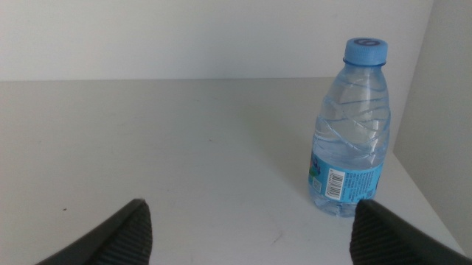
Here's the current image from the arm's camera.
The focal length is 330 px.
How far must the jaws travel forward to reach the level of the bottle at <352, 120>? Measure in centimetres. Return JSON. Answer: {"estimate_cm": 15.8}
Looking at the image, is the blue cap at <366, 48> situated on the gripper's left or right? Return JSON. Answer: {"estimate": "right"}
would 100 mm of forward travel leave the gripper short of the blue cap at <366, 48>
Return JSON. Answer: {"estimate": true}
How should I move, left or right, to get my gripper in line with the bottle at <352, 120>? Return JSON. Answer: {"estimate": "right"}
